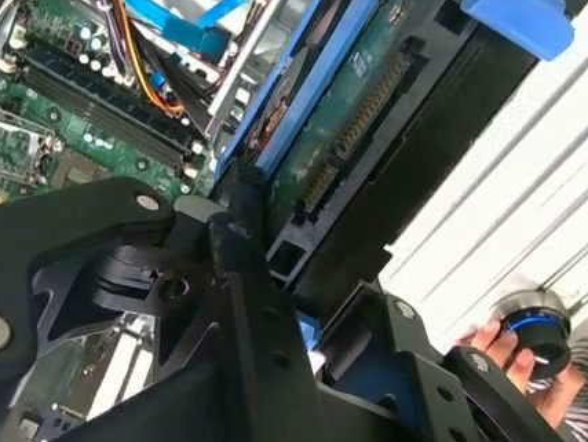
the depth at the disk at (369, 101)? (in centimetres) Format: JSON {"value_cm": 11.5}
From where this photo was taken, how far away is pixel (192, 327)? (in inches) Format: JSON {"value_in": 4.0}
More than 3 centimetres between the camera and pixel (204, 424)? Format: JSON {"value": true}
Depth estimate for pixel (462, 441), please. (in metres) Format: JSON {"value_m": 0.085}
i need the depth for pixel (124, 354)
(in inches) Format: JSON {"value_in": 19.2}
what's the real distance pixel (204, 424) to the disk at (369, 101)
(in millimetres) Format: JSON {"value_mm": 73}
